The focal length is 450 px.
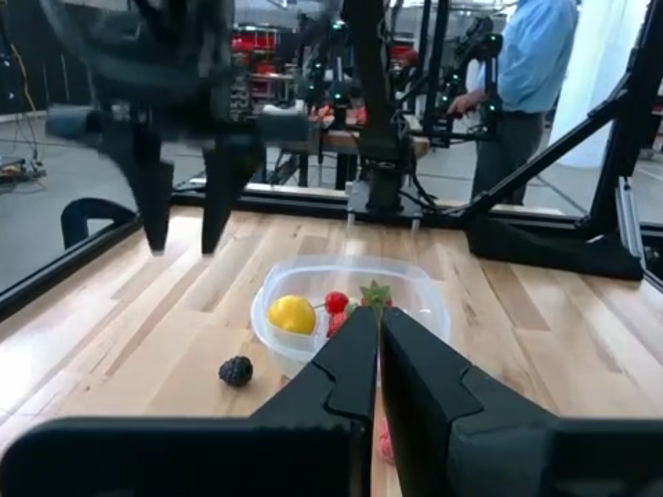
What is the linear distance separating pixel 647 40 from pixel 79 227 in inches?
32.96

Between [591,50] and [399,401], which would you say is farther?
[591,50]

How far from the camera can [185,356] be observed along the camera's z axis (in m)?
0.384

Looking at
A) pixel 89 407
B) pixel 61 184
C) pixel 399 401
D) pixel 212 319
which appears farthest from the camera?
pixel 61 184

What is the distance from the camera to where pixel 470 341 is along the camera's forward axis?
44.0 cm

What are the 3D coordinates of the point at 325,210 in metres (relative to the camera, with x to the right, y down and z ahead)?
(-0.010, -0.065, 0.771)

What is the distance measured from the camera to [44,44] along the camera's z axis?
148.83 inches

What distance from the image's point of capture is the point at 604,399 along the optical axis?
371 millimetres

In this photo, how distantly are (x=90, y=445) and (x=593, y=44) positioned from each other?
4223 mm

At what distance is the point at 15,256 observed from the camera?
224.1 cm

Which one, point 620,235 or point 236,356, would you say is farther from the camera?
point 620,235

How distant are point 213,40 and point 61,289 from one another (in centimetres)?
35.0

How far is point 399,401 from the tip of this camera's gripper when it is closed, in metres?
0.028

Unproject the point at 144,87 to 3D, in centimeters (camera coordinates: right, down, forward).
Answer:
(-10.4, -8.9, 25.1)

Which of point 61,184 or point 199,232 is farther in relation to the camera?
point 61,184

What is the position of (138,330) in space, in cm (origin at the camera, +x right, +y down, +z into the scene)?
(-17.6, 7.5, 41.1)

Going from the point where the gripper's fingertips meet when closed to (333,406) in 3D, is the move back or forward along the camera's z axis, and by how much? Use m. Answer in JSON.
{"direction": "back", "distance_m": 0.049}

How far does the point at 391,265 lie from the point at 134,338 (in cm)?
29.3

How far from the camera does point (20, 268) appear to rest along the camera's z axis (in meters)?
2.128

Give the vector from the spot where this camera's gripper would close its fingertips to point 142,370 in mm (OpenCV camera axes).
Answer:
(-166, 79, 256)

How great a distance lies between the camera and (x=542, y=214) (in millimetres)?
774

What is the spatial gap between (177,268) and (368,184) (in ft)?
1.295

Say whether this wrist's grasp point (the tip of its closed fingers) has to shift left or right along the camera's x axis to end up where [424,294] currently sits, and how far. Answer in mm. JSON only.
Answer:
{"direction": "right", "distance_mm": 93}

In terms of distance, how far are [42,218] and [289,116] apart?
9.556 ft

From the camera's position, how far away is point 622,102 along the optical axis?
2.148 ft

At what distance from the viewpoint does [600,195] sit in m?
0.716

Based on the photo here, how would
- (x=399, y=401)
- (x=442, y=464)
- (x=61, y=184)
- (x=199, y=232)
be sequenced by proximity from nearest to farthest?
(x=442, y=464), (x=399, y=401), (x=199, y=232), (x=61, y=184)
